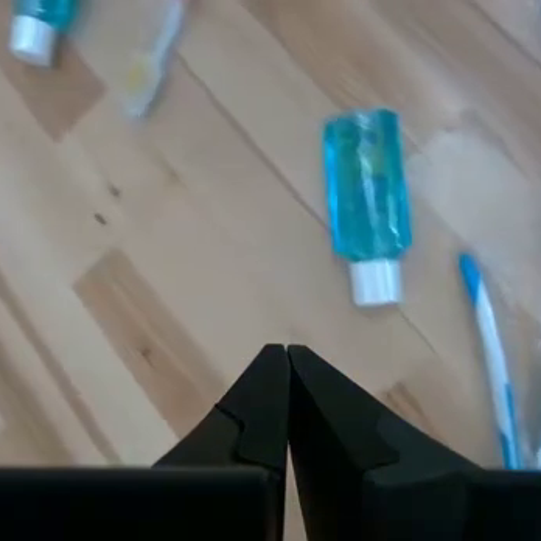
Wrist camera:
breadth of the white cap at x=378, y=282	23 mm
